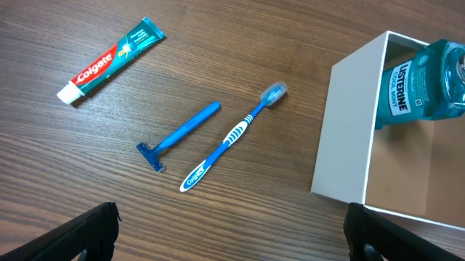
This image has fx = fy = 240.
- In image coordinates where x increases rightward, what sign, negative or positive, does the horizontal displacement from the teal toothpaste tube at (146,35) to the teal mouthwash bottle at (422,90) have?
- positive
- Shove the teal mouthwash bottle at (422,90) toward the teal toothpaste tube at (146,35): does it go right or left in this picture?
- left
